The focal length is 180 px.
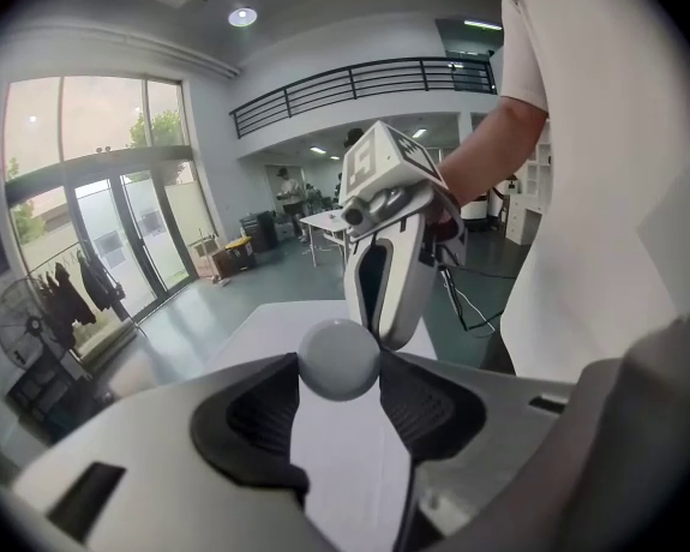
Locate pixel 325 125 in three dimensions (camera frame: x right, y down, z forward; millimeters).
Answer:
(-408, -3367, 3282)

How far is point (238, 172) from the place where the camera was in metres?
3.95

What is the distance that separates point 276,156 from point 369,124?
3.68 meters

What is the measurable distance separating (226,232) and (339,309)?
429.8 centimetres

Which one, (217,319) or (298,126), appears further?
(298,126)

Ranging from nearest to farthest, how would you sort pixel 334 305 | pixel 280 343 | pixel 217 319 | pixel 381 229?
pixel 381 229, pixel 280 343, pixel 334 305, pixel 217 319

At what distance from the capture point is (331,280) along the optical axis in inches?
95.27

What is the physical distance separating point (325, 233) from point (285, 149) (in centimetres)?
442.1

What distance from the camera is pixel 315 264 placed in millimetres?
2874

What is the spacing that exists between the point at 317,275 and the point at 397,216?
2.52 m

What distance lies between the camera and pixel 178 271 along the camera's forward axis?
2794 millimetres

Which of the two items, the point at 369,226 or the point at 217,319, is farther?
the point at 217,319

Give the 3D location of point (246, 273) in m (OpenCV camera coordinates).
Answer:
(-1.819, -0.045, 3.081)

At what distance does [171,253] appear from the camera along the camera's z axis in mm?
2633

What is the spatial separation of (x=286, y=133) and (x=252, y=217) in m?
2.21

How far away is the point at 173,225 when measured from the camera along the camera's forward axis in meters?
2.63

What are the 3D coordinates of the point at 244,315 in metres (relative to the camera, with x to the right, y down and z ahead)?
(-1.214, 0.483, 1.990)

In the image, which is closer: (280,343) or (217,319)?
(280,343)

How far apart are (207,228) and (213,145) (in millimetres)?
2017

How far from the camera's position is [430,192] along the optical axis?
4.62 inches

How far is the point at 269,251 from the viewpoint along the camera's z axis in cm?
399.0

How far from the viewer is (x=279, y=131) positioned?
11.354ft

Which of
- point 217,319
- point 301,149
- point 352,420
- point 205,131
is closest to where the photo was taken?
point 352,420
